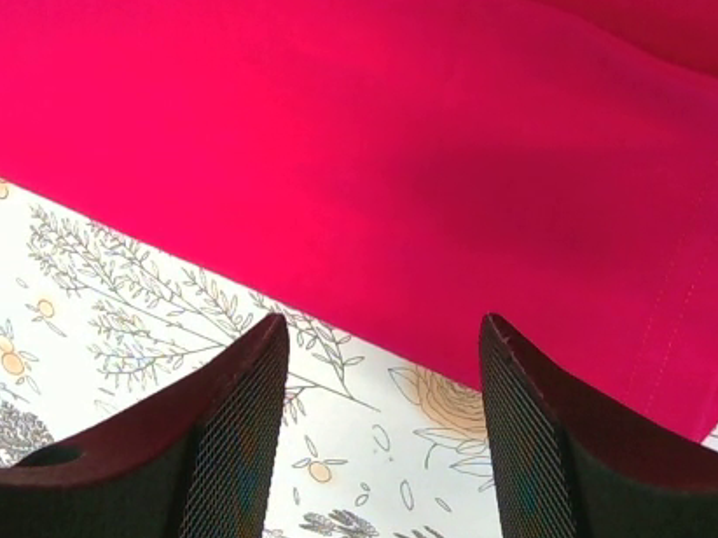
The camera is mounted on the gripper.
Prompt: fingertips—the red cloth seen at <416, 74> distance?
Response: 7.9 cm

